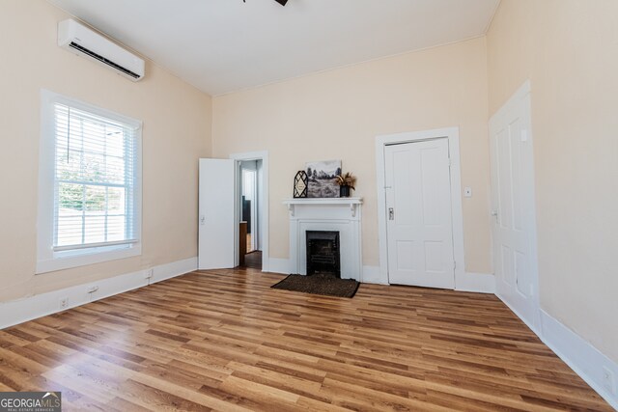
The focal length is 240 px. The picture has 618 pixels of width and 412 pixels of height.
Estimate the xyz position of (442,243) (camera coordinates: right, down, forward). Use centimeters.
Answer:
(186, 52, 333)

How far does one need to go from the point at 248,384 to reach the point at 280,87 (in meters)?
4.37

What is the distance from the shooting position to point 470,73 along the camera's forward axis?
326 cm

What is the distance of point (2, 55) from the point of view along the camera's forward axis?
2322mm

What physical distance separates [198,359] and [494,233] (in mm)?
3482

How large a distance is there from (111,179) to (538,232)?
4810 mm

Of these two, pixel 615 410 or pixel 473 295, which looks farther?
pixel 473 295

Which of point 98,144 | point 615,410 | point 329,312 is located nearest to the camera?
point 615,410

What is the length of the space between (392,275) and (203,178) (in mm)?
3747

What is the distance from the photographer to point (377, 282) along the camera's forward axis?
3615mm

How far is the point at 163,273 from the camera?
388 cm

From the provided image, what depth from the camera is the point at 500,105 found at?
2.75 m

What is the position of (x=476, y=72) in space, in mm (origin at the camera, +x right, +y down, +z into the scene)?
(2271, -1807, 3242)

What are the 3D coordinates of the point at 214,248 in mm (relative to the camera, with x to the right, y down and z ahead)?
(-1788, 807, 4543)

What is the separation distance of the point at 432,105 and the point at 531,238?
217 centimetres

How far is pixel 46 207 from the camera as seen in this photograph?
2582mm

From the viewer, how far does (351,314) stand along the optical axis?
2561 millimetres

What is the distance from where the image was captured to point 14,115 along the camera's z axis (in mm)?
2383

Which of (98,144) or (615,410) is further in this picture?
(98,144)

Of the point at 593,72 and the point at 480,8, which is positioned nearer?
the point at 593,72

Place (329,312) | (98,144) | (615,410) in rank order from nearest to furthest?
(615,410) → (329,312) → (98,144)

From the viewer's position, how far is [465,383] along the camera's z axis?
1.50 metres

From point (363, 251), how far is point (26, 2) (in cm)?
489
